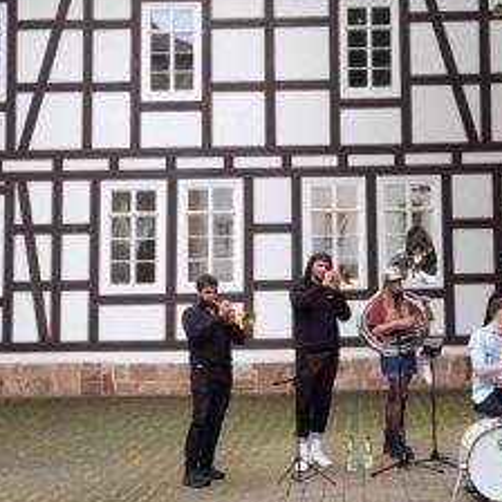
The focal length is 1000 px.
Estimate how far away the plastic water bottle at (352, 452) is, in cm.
857.0
